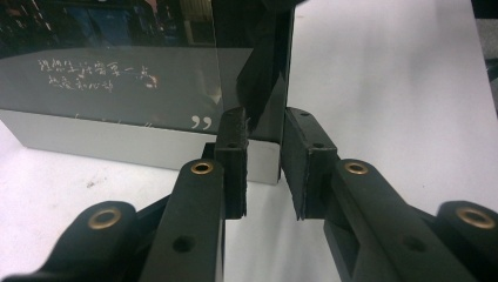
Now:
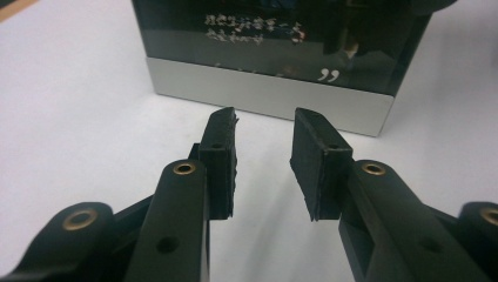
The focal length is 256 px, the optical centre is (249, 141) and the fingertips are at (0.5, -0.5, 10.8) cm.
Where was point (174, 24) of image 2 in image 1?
[8, 72]
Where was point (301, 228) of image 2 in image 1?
out of view
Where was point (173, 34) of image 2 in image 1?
[11, 83]
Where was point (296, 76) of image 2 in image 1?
[167, 125]
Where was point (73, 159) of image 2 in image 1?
out of view
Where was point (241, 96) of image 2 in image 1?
[118, 148]
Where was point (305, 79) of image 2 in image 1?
[178, 128]
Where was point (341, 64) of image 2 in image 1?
[209, 110]
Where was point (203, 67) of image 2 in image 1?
[63, 119]
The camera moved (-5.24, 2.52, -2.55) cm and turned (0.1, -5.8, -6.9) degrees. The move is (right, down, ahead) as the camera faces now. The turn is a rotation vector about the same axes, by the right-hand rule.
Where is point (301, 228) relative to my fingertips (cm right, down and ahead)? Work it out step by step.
Match in image 1: out of view, so can't triangulate
Depth ~ 12.9 cm
Right of the camera = (x - centre x) * depth / focal length = (301 - 249) * 12.9 / 256 = 2.6 cm
Down from the camera = (y - centre y) * depth / focal length = (228 - 141) * 12.9 / 256 = 4.4 cm
From the fingertips = (right, down, depth) - fingertips = (2.6, 4.4, 12.9) - (0.5, -0.5, 10.8) = (2.1, 4.9, 2.1) cm
Between the fingers? no
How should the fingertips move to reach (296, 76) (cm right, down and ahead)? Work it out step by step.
Match in image 1: (167, 125)
Lens distortion: small
Corrected for the turn = (167, 125) rotated by (-0.1, 5.8, 6.9) degrees = (197, 118)
Parallax in x = 197 - 296 = -99 px
Pixels from centre = 197 - 249 = -52 px
Depth = (focal length * move right - pixels from centre * move ahead) / parallax = (256 * (-5.24) - (-52) * (-2.55)) / (-99) = (-1341.44 - 132.6) / (-99) = -1474.04 / (-99) = 14.9 cm
Right of the camera = (x - centre x) * depth / focal length = (296 - 249) * 14.9 / 256 = 2.7 cm
Down from the camera = (y - centre y) * depth / focal length = (76 - 141) * 14.9 / 256 = -3.8 cm
From the fingertips = (right, down, depth) - fingertips = (2.7, -3.8, 14.9) - (0.5, -0.5, 10.8) = (2.2, -3.3, 4.1) cm
Between the fingers? no
